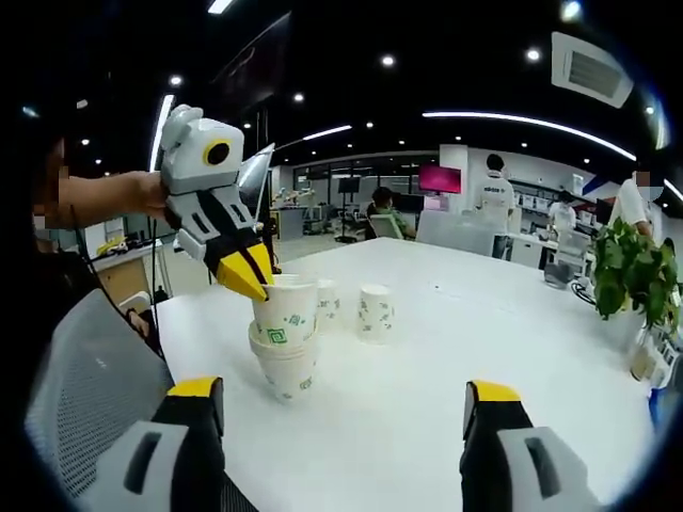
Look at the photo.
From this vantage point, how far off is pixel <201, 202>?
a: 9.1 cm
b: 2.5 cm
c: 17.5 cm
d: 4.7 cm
c
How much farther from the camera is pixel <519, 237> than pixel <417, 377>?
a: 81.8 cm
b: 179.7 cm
b
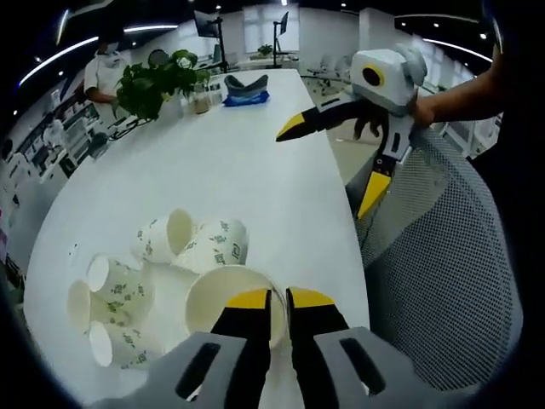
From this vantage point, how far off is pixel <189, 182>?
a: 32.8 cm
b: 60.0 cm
a
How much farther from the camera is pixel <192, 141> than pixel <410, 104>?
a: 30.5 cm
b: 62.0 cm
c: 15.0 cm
a
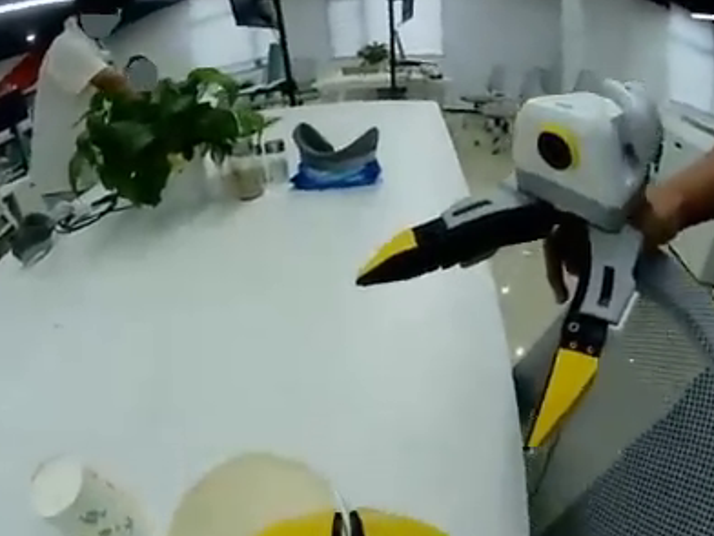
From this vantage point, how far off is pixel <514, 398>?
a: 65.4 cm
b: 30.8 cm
b
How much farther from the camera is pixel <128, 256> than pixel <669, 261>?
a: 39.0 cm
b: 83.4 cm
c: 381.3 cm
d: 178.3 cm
a
